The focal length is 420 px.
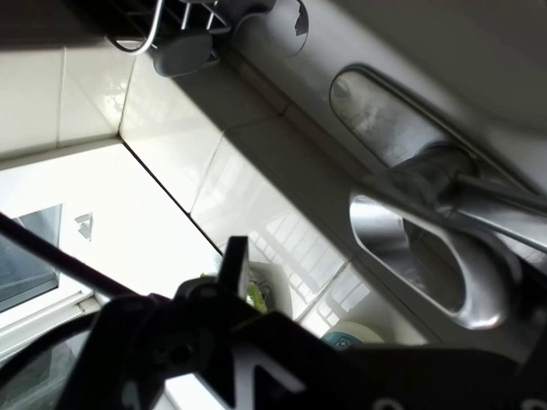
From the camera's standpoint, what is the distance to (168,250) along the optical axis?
0.462 m

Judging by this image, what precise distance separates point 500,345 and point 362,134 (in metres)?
0.198

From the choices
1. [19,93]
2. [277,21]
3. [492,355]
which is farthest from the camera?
[277,21]

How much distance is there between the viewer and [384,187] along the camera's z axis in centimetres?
24.0

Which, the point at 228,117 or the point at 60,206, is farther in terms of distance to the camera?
the point at 60,206

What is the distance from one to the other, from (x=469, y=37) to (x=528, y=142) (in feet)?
0.281

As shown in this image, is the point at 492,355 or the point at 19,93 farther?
the point at 19,93

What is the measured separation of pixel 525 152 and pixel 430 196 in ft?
0.315

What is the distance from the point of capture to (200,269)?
436 millimetres

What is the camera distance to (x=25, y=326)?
59.8cm

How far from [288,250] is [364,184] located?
12.4cm

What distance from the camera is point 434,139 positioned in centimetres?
32.1

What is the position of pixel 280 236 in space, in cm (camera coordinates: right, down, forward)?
(0.6, 2.7, 35.4)

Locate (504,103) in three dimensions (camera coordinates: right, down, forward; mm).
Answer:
(166, -73, 298)

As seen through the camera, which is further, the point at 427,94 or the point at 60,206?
the point at 60,206

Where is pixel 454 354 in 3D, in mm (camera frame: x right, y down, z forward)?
(40, 33, 93)

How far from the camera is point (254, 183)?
0.353m

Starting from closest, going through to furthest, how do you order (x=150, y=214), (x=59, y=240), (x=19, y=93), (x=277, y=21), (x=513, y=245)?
1. (x=513, y=245)
2. (x=19, y=93)
3. (x=277, y=21)
4. (x=150, y=214)
5. (x=59, y=240)

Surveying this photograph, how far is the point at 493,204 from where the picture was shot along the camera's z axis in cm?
23.9

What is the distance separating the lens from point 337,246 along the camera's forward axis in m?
0.323

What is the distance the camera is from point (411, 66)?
0.328 m

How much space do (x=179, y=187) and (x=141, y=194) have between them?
69 mm

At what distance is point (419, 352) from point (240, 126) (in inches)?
12.07
